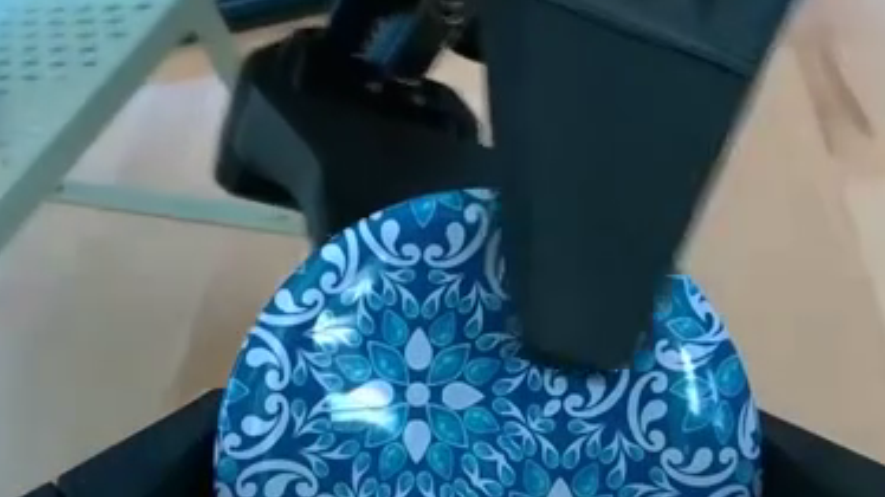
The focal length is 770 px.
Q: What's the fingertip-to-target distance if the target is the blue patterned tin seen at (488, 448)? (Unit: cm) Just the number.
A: 2.3
